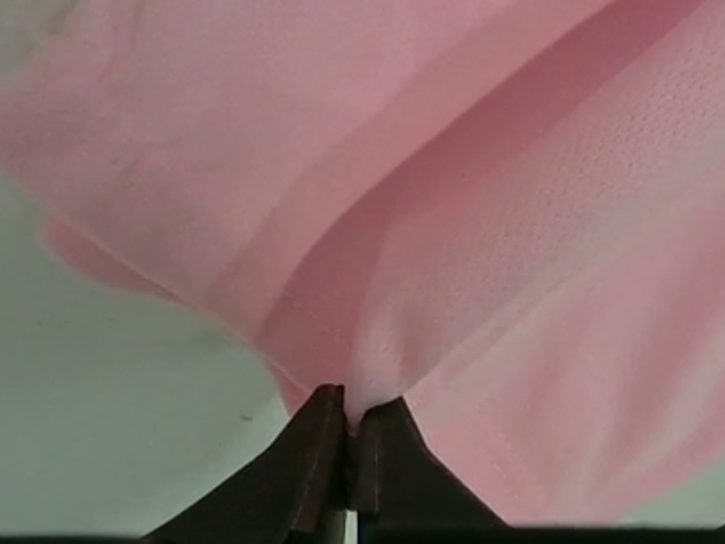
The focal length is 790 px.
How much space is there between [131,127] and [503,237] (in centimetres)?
7.5

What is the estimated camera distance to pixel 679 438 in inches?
8.82

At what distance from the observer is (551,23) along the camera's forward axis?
0.470 feet

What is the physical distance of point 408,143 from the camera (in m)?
0.153

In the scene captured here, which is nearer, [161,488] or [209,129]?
[209,129]

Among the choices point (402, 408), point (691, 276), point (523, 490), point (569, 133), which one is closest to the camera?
point (402, 408)

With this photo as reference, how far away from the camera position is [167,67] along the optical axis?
13.4 cm

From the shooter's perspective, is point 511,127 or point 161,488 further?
point 161,488

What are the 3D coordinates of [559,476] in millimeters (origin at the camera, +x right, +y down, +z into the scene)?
(57, 59, 222)

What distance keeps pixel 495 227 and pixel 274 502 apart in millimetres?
89

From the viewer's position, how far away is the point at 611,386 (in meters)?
0.206

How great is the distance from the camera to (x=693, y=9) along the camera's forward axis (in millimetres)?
140

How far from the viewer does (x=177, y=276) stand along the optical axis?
6.29 inches

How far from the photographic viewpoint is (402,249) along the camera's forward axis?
163 mm

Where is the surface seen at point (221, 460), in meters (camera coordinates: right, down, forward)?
(-0.036, 0.048, 0.198)

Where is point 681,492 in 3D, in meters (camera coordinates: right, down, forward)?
(0.108, 0.075, 0.258)

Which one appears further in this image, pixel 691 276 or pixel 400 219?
pixel 691 276

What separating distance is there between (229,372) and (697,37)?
0.119 meters

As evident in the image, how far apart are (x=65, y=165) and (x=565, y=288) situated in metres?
0.111

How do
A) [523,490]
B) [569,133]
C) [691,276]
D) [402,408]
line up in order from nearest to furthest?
[402,408] → [569,133] → [691,276] → [523,490]

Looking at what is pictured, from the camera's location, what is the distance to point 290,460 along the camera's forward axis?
0.104 meters

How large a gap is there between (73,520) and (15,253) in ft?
0.274

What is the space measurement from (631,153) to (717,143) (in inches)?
0.89
